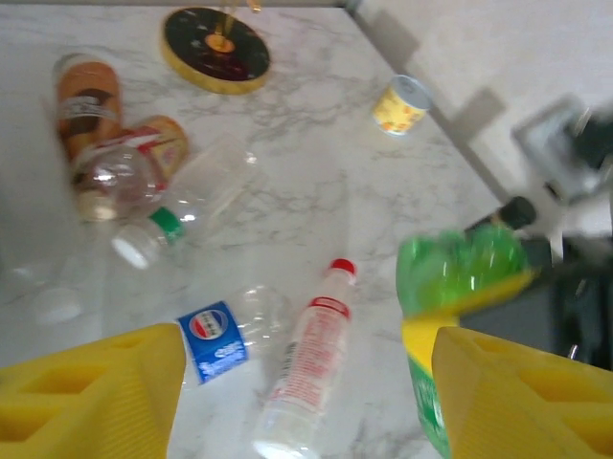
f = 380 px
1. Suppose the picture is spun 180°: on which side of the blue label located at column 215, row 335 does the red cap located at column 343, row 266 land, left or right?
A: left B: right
A: left
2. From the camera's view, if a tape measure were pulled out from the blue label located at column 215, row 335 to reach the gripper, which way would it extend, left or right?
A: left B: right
B: right
